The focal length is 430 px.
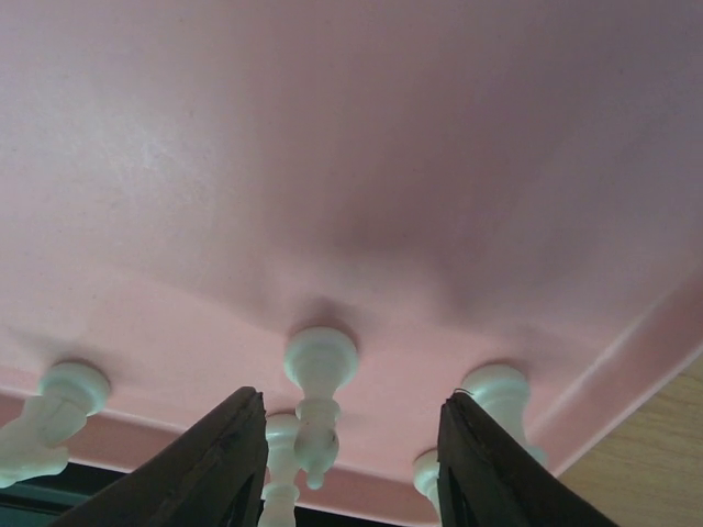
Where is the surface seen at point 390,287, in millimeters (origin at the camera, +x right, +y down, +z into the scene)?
(9, 6, 105)

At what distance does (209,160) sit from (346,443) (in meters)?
0.098

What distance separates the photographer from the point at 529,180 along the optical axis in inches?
3.57

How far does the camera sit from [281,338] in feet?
0.373

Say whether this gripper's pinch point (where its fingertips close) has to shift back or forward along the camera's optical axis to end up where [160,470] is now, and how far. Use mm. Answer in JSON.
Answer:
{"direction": "back", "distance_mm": 39}

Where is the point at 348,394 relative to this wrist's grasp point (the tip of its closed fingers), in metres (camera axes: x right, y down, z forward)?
(-0.002, 0.005, 0.031)

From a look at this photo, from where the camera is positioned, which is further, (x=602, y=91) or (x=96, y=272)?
(x=96, y=272)

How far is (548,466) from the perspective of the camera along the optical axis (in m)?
0.131

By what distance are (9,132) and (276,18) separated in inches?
2.26

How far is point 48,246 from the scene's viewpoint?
0.097 metres

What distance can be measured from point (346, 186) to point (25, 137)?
0.064m

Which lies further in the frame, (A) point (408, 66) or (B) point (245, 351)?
(B) point (245, 351)

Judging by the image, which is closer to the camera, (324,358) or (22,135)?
(22,135)

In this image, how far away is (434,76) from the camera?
0.079 meters

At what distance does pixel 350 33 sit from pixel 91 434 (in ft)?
0.422

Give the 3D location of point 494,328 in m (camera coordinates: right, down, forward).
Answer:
(0.038, 0.017, 0.113)

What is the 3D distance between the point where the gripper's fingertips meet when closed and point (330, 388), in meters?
0.012

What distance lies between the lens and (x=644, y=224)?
0.318 feet

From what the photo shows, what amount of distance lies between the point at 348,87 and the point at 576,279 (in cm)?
7.1

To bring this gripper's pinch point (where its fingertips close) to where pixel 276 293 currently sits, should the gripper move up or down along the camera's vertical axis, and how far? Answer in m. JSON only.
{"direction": "up", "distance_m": 0.026}

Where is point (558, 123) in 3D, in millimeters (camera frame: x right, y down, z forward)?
(41, -28, 84)

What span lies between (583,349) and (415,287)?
0.053 metres

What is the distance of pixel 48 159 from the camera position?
86 millimetres

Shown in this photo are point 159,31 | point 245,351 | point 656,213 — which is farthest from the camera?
point 245,351

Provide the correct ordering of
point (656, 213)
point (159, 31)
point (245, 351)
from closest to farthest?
point (159, 31)
point (656, 213)
point (245, 351)

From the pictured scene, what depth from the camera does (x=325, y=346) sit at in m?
0.112

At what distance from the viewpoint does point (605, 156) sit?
0.289 feet
